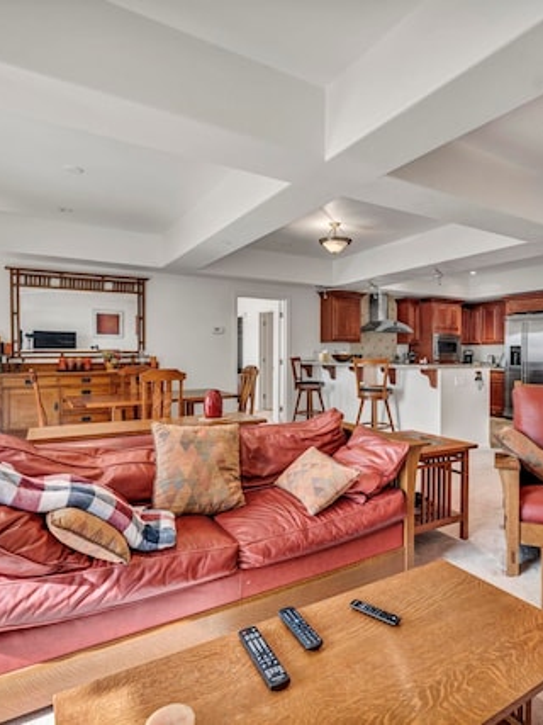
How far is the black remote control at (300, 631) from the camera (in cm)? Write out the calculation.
Opposite edges: (282, 608), (318, 650)
Real size parallel to the image plane ≈ 15.8 cm
Size in the image = sqrt((318 - 282)^2 + (650 - 608)^2) = 55 px
Focal length ≈ 460 px
Distance from the camera = focal length * real size / size in the image = 460 * 15.8 / 55 = 132.1 cm
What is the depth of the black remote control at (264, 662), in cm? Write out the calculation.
Opposite edges: (244, 628), (284, 690)
Real size parallel to the image plane ≈ 18.8 cm
Size in the image = sqrt((284 - 244)^2 + (690 - 628)^2) = 74 px
Distance from the camera = focal length * real size / size in the image = 460 * 18.8 / 74 = 116.9 cm
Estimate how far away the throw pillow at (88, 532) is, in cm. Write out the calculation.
Opposite edges: (46, 514), (131, 556)
Real size parallel to the image plane ≈ 33.1 cm
Size in the image = sqrt((131 - 46)^2 + (556 - 514)^2) = 95 px
Distance from the camera = focal length * real size / size in the image = 460 * 33.1 / 95 = 160.3 cm
